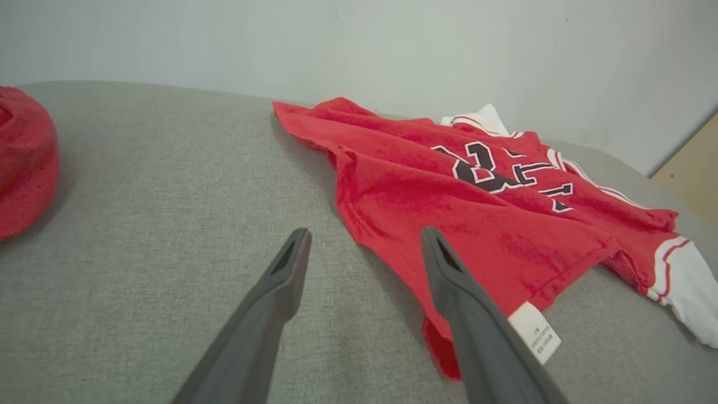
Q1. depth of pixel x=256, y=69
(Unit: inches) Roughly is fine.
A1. approx. 22 in

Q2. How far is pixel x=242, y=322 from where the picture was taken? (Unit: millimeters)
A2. approx. 66 mm

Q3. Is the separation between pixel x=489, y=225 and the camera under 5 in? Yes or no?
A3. no

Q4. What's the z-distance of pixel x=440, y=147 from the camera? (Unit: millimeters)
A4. approx. 296 mm

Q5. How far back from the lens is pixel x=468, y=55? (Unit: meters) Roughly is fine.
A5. approx. 0.64 m

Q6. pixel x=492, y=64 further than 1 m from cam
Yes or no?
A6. no

